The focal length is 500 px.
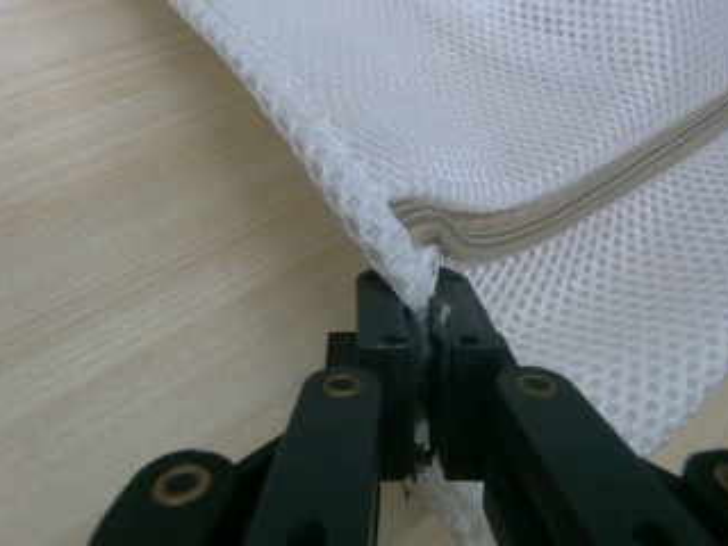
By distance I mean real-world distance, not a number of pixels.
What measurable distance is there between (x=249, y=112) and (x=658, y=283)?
0.144 meters

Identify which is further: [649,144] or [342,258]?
[649,144]

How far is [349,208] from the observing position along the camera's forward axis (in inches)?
3.80

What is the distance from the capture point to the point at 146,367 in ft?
0.398

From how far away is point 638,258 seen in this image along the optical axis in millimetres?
162

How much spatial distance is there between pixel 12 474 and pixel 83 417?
0.016m

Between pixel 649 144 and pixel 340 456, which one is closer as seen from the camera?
pixel 340 456

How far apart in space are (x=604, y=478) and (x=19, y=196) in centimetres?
14.8

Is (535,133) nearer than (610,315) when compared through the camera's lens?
No

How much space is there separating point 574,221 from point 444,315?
0.097 m

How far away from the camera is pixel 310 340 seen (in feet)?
0.443

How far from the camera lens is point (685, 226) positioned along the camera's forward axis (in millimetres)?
170

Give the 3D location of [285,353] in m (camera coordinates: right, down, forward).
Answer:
(-0.021, 0.021, 0.132)

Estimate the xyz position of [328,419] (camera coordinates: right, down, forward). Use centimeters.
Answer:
(-0.5, 1.9, 6.4)

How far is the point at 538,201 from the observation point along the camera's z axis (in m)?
0.160

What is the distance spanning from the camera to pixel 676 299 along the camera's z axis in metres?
0.152

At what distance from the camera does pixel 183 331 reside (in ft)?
0.418
